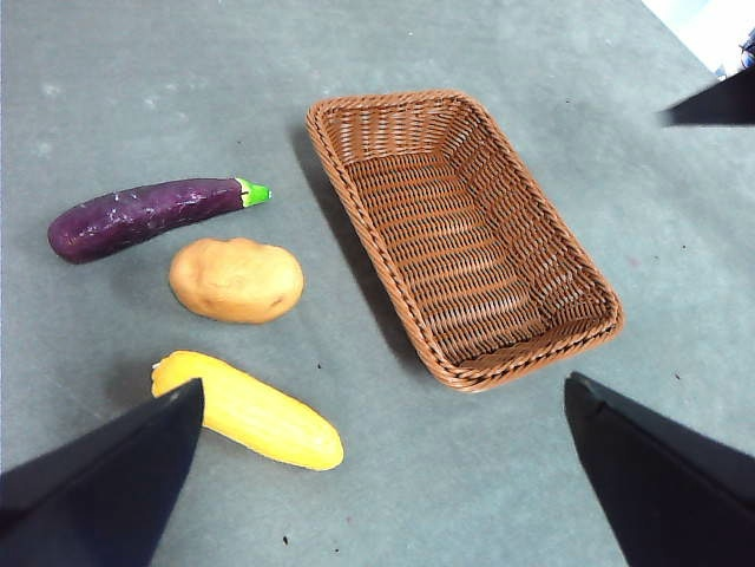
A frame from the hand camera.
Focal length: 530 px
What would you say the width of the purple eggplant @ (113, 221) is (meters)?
about 0.035 m

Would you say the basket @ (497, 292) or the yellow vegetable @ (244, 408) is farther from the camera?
the basket

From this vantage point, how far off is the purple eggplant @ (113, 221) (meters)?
about 0.389 m

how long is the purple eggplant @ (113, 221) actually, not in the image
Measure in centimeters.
about 15.2 cm

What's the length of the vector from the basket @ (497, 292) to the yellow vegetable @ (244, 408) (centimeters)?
about 25.9 cm

